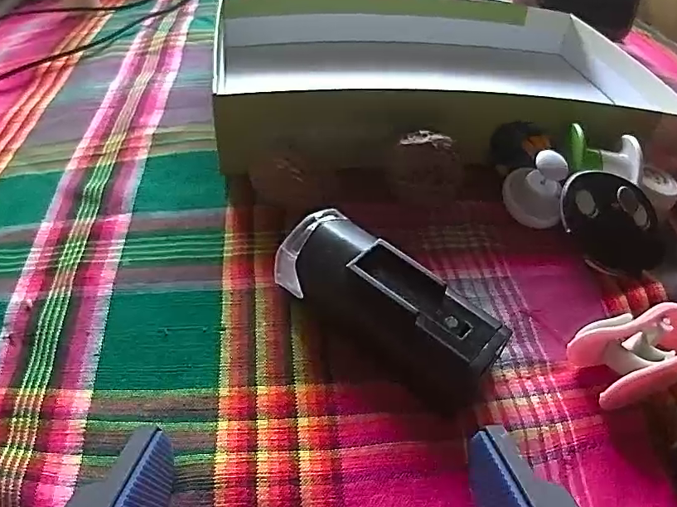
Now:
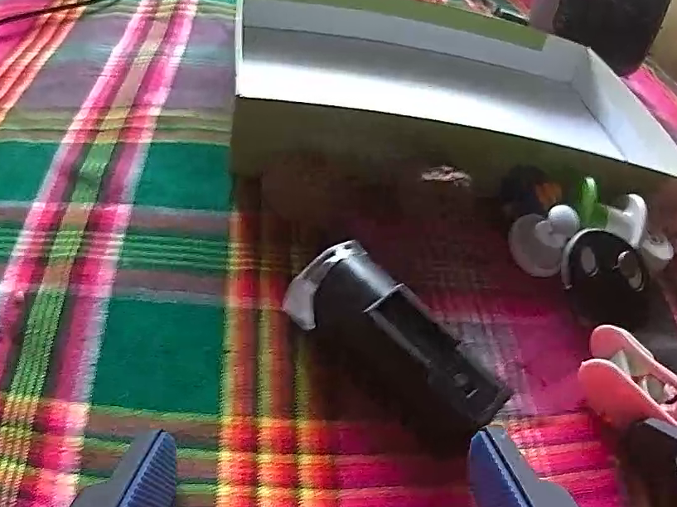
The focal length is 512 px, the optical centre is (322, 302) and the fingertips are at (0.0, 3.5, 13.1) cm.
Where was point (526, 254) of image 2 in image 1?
[522, 208]
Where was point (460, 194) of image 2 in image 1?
[446, 160]
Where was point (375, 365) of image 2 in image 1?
[365, 320]
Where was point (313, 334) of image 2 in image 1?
[304, 301]
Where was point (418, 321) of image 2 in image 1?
[405, 272]
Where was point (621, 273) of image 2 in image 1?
[622, 210]
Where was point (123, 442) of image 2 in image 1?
[123, 421]
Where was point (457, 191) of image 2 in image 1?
[442, 157]
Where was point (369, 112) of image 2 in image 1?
[345, 91]
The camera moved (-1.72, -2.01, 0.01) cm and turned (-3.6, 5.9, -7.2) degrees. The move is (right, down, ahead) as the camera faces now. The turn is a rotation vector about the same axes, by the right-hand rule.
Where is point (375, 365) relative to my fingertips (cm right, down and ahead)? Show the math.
In image 1: (365, 320)
Lens distortion: small
With the camera's turn undone = (365, 320) rotated by (3.6, -5.9, 7.2) degrees = (312, 290)
Parallax in y = 290 - 365 = -75 px
Pixels from centre = 290 - 302 = -12 px
Depth = (focal length * move down - pixels from centre * move ahead) / parallax = (512 * (-2.01) - (-12) * 0.01) / (-75) = (-1029.12 - (-0.12)) / (-75) = -1029 / (-75) = 13.7 cm
Right of the camera = (x - centre x) * depth / focal length = (375 - 322) * 13.7 / 512 = 1.4 cm
Down from the camera = (y - centre y) * depth / focal length = (365 - 302) * 13.7 / 512 = 1.7 cm
From the fingertips = (right, down, depth) - fingertips = (1.4, 1.7, 13.7) - (0.0, 3.5, 13.1) = (1.4, -1.8, 0.6) cm
If I closed now, would that point be between the fingertips? maybe
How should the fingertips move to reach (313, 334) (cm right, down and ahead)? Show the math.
In image 1: (304, 301)
Lens distortion: small
With the camera's turn undone = (304, 301) rotated by (3.6, -5.9, 7.2) degrees = (253, 263)
Parallax in y = 263 - 334 = -71 px
Pixels from centre = 263 - 302 = -39 px
Depth = (focal length * move down - pixels from centre * move ahead) / parallax = (512 * (-2.01) - (-39) * 0.01) / (-71) = (-1029.12 - (-0.39)) / (-71) = -1028.73 / (-71) = 14.5 cm
Right of the camera = (x - centre x) * depth / focal length = (313 - 322) * 14.5 / 512 = -0.3 cm
Down from the camera = (y - centre y) * depth / focal length = (334 - 302) * 14.5 / 512 = 0.9 cm
From the fingertips = (right, down, depth) - fingertips = (-0.3, 0.9, 14.5) - (0.0, 3.5, 13.1) = (-0.3, -2.6, 1.4) cm
If I closed now, would that point be between the fingertips? no
